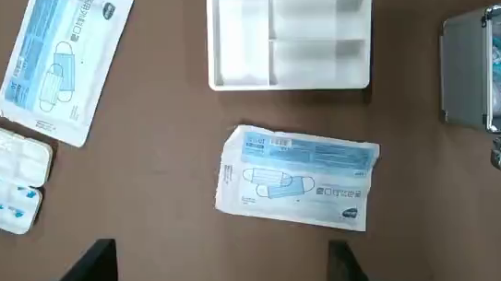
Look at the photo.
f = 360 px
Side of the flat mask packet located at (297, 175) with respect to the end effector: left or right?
Right
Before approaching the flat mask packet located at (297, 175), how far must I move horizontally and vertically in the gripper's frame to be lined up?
Right by 8.6 centimetres / down by 7.2 centimetres
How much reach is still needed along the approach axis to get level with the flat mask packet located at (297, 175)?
40.0 centimetres
